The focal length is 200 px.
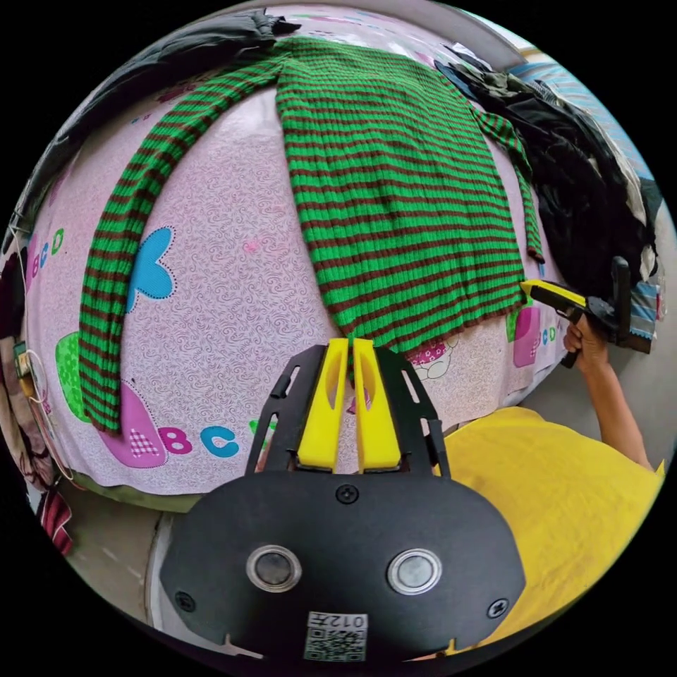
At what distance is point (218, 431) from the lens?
16.5cm

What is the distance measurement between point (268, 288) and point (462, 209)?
23.9 cm

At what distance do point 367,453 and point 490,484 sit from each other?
0.189 meters

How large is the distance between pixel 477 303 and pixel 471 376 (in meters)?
0.101

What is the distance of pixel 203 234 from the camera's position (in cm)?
13.1

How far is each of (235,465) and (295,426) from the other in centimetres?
17.5

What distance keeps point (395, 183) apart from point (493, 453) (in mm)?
317

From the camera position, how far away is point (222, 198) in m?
0.128

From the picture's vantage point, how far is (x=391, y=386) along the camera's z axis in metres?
0.090

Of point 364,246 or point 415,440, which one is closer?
point 415,440

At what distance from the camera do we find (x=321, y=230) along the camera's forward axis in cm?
15.3

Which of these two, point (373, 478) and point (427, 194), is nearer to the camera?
point (373, 478)

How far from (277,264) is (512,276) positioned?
0.308 m

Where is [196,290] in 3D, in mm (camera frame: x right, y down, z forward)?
(-125, -46, 139)

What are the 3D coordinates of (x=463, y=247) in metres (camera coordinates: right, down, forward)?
(0.140, -0.112, 0.187)

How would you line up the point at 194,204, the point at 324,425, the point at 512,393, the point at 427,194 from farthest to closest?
1. the point at 512,393
2. the point at 427,194
3. the point at 194,204
4. the point at 324,425

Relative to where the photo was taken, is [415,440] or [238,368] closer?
[415,440]

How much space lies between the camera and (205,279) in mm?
140

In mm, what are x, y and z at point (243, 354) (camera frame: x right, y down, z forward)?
(-86, 9, 161)

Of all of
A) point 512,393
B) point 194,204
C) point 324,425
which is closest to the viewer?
point 324,425

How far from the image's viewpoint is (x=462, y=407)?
0.248 meters

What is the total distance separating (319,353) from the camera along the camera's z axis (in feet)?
0.356

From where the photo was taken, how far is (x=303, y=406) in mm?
80
